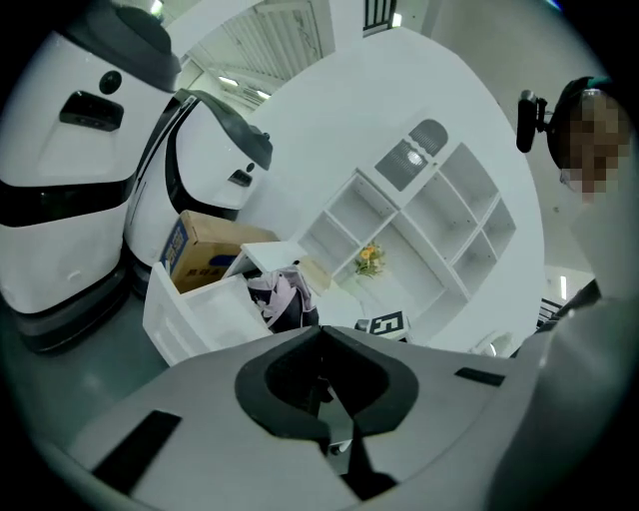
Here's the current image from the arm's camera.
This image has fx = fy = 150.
I need to know: is point (302, 161) over 50 in from the camera?
No

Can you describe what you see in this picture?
A tilted fisheye view shows a dark gripper in front of a white shelving unit with flowers, a cardboard box, some crumpled fabric, two large white-and-black machines on the left and a person at the right edge.

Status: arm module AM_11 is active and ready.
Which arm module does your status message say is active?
AM_11

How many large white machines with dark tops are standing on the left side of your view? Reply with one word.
Two

Using depth, how far is point (193, 178) from the point located at (200, 316)? Give it in inches. Round it.
Around 22 in

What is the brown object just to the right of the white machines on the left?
A cardboard box

How far away from the viewer does the point located at (200, 316) sit? Give it in inches. Round it.
Around 14 in

